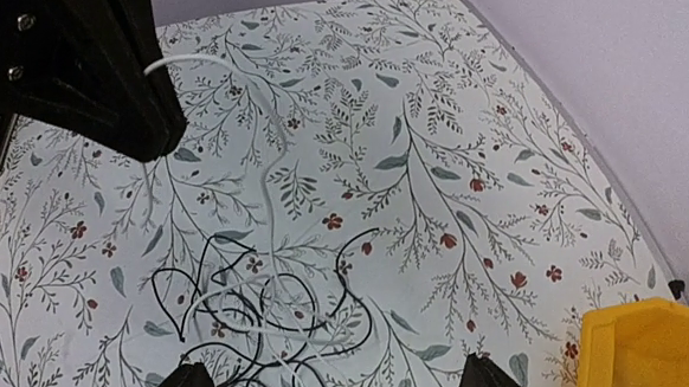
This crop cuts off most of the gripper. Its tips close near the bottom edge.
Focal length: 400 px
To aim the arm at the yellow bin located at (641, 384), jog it 0.28 m right and 0.19 m down.
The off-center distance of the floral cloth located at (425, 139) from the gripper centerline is 0.10 m right.
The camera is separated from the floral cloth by 0.42 m.
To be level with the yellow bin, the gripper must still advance 0.09 m.
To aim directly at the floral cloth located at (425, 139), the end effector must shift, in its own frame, down.
